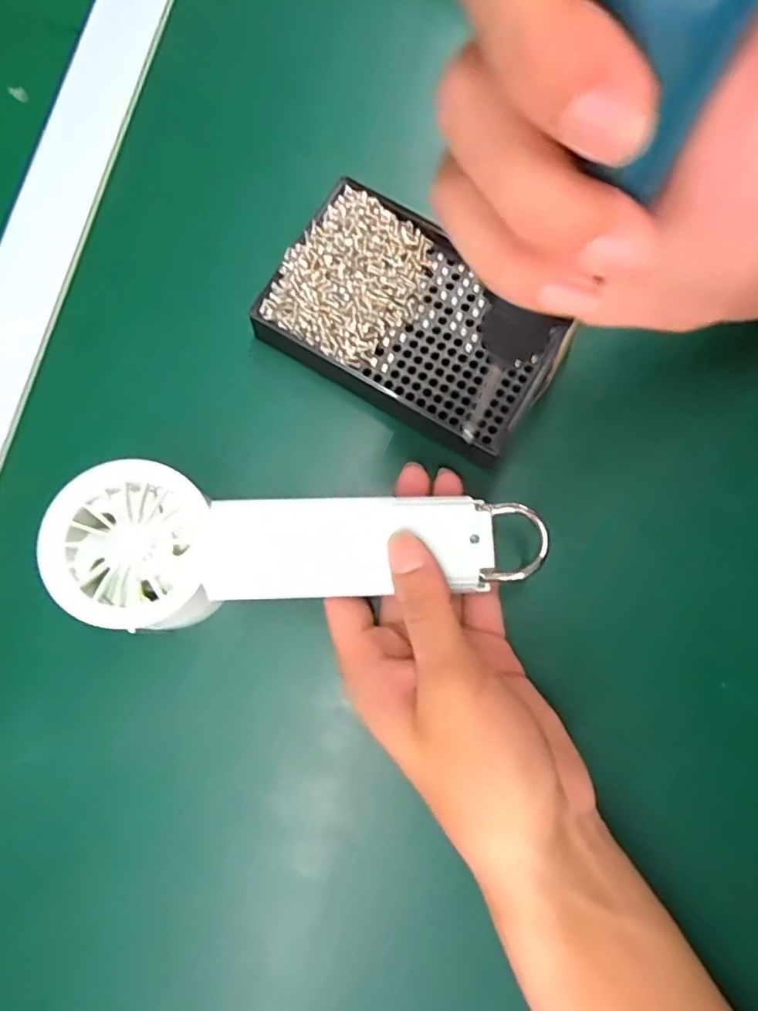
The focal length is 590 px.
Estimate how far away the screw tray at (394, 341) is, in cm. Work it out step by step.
Edge pixels: (287, 247), (542, 394)
Actual size: about 14.5 cm
Size in the image = sqrt((542 - 287)^2 + (394 - 247)^2) = 294 px
Depth = focal length * actual size / size in the image = 590 * 14.5 / 294 = 29.1 cm
